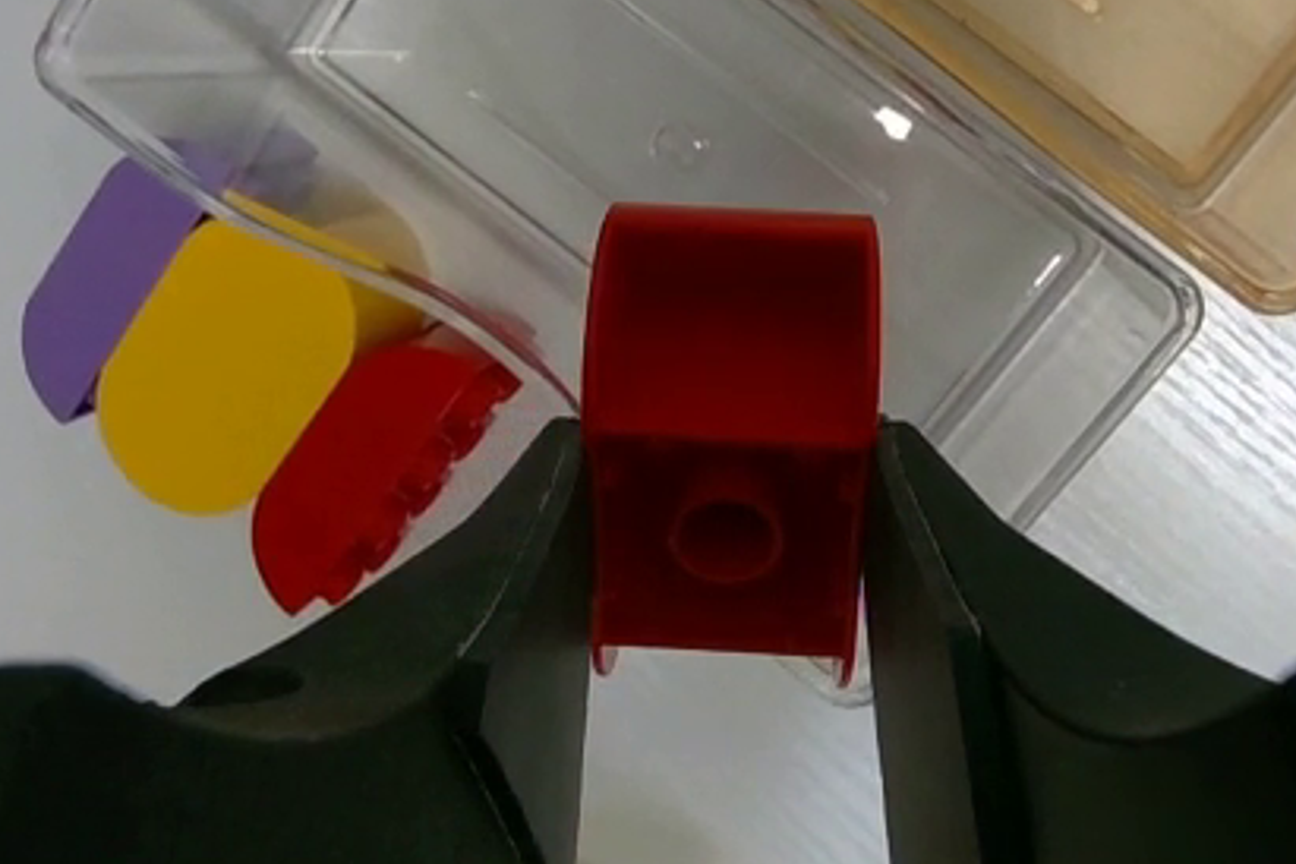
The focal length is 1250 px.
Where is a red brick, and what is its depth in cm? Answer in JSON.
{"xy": [733, 323], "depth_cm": 13.5}
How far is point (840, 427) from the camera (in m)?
0.132
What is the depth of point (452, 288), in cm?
25.1
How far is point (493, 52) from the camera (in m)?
0.242
